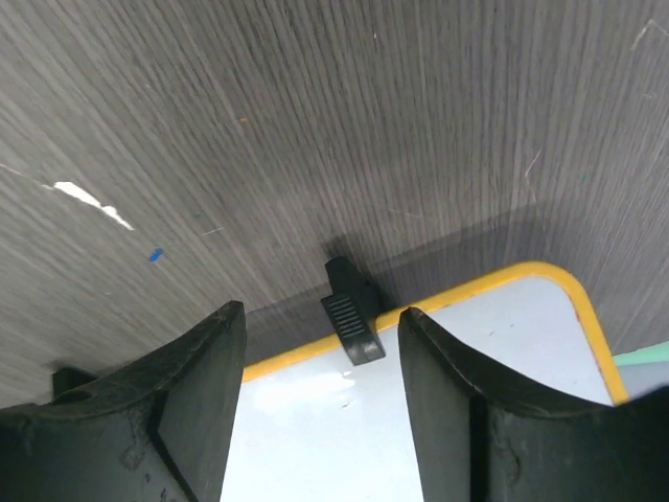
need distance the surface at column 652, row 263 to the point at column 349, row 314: Approx. 17.5cm
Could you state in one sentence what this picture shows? The picture shows a two-fingered gripper positioned around a small black ridged piece at the edge of a yellow-bordered white panel, against a scratched grey-brown surface.
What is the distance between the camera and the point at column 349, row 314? Approx. 17.0cm
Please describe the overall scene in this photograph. A dark gripper with two fingers reaches in from the bottom of the view, over a white panel with rounded corners and a yellow-orange border. A small black piece with a ridged surface overlaps the panel's edge between the fingers. The surface behind is grey-brown and finely streaked, with scratches, a white scuff and a small blue mark.
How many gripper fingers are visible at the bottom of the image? Two gripper fingers are visible.
